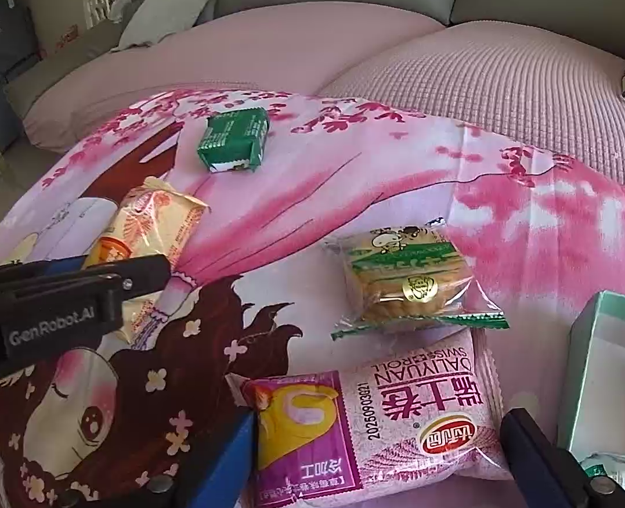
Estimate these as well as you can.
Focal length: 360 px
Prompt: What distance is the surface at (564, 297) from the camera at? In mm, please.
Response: ~142 mm

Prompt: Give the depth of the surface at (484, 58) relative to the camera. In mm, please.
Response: ~355 mm

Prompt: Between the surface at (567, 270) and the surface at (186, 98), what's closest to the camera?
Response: the surface at (567, 270)

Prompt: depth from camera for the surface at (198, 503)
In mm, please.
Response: ~64 mm

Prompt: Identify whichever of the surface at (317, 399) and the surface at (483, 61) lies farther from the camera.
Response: the surface at (483, 61)

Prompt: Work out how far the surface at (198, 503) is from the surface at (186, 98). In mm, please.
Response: ~413 mm

